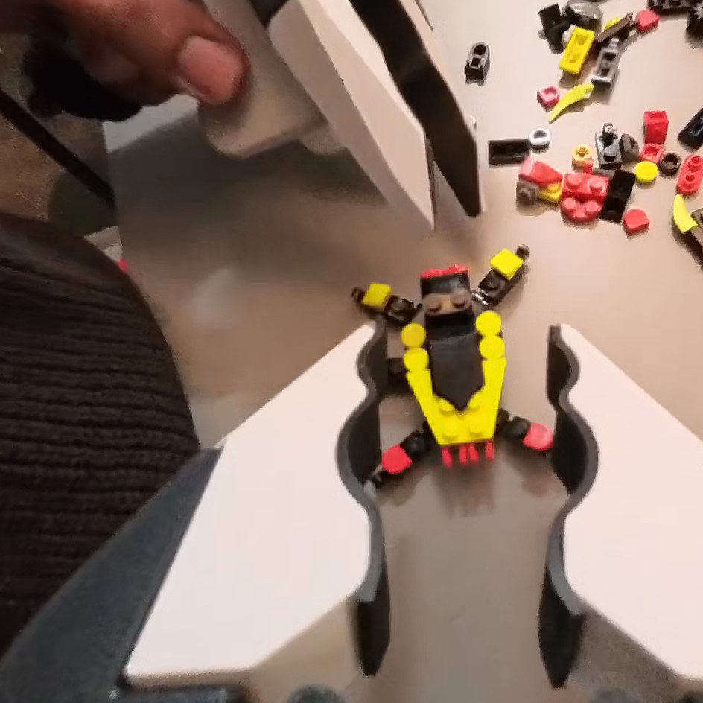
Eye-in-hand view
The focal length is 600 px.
Q1. Say which is nearer to the lens: the surface at <684, 110> or the surface at <52, 503>. Tell me briefly.
A1. The surface at <52, 503>, it seems.

Q2. Say which is nearer to the lens: the surface at <506, 43> or the surface at <164, 675>. Tell me briefly.
A2. The surface at <164, 675>, it seems.

Q3. Say which is nearer to the lens: the surface at <499, 191> or the surface at <252, 469>. Tell me briefly.
A3. The surface at <252, 469>, it seems.

Q4. The surface at <252, 469> is how far from the surface at <506, 43>? Answer in inches. Round it. Tell me briefly.
A4. Just about 9 inches.

Q5. What is the direct line distance between the surface at <164, 675> and the surface at <684, 110>? Answer in inches. Round it. Tell me briefly.
A5. About 10 inches.

Q6. Now find how far the surface at <52, 503> is from the surface at <671, 61>. Answer in inches. Round it. Tell me briefly.
A6. Approximately 10 inches.

